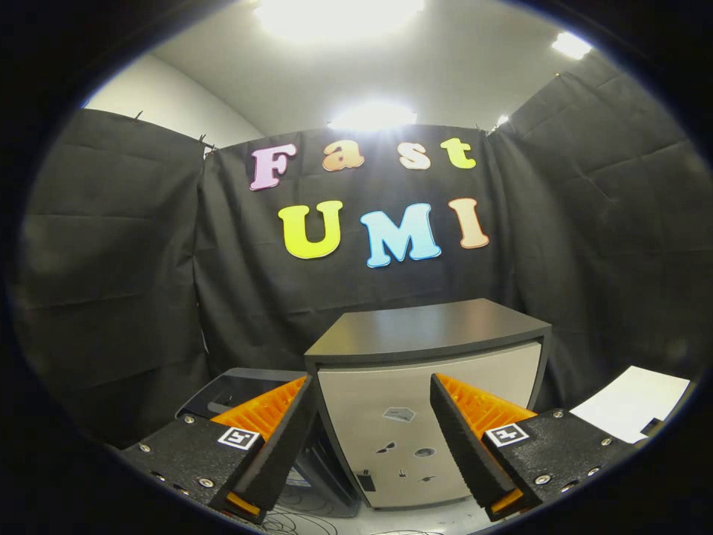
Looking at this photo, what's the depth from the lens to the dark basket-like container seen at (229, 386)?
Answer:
I'd estimate 603 millimetres.
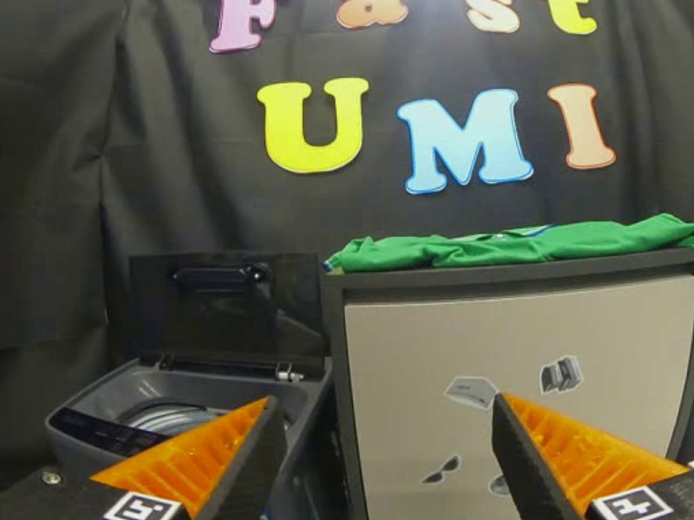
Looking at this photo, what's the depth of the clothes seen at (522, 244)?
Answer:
I'd estimate 391 millimetres.
